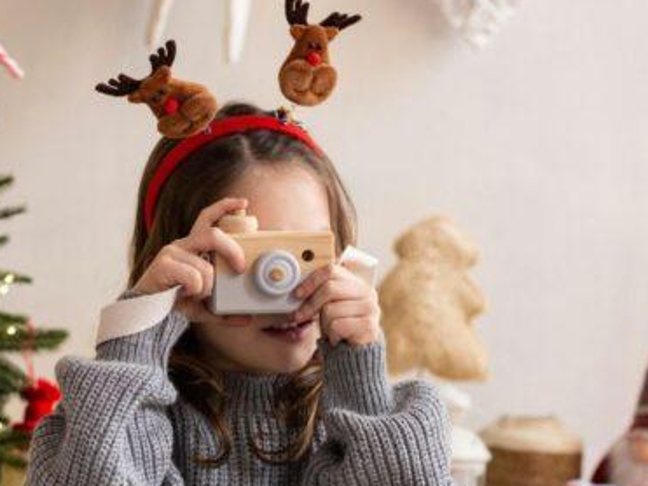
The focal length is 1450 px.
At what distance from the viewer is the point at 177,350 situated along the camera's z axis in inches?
47.9

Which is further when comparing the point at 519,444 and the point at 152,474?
the point at 519,444

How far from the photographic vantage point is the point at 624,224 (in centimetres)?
255

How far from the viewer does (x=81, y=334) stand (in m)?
2.50

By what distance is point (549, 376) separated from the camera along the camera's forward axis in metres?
2.55

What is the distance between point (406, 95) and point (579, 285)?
448 mm

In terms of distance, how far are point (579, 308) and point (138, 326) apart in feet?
5.08

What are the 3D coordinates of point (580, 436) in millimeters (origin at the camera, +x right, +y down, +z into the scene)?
(449, 338, 2558)

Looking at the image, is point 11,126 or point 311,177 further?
point 11,126

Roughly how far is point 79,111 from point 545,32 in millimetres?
820

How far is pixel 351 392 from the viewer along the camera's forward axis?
114 cm

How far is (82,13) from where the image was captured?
246 cm

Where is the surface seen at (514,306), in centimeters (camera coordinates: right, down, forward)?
(33, 11, 255)

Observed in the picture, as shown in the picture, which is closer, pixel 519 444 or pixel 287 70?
pixel 287 70

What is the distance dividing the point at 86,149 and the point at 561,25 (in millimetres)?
852

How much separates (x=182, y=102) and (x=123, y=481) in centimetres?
30

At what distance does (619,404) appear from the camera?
2555 mm

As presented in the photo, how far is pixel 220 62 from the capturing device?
2.49m

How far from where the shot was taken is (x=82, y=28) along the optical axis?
246 cm

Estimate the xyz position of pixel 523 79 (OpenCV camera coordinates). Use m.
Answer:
(0.35, -0.28, 2.55)

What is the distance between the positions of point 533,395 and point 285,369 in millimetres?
1440
